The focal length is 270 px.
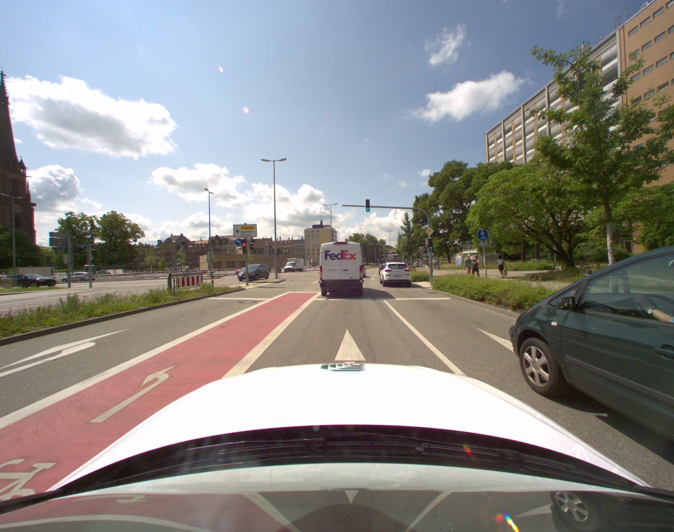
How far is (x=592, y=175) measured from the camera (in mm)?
5940

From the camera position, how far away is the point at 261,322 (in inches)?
277

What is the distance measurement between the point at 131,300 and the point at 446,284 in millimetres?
12839

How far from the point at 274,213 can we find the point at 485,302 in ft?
75.1

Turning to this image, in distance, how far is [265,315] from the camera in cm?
811

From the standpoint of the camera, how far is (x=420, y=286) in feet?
58.2

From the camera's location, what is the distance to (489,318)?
7.10 metres

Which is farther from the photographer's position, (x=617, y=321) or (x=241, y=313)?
(x=241, y=313)

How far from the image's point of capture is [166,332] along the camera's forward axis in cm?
616

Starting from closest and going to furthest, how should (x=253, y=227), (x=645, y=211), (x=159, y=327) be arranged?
(x=159, y=327) < (x=645, y=211) < (x=253, y=227)

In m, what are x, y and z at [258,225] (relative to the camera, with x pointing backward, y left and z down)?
(-20.01, 5.82, -2.99)

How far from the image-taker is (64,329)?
6374 mm

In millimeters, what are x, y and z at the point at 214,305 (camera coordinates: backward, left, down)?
(-9929, 4524, 1446)

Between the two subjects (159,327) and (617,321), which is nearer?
(617,321)

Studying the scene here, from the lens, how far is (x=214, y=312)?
861 centimetres

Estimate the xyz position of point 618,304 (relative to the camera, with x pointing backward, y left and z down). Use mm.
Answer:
(-2413, -2540, 347)

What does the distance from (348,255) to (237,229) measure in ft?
37.3

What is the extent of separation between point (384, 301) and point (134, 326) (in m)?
7.91

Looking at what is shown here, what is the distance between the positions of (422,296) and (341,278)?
3719mm

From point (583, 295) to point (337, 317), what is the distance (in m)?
5.71

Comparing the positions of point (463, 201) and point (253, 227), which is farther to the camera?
point (463, 201)

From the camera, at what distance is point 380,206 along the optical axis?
61.8 feet

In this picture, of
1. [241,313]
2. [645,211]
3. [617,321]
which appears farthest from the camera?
[645,211]
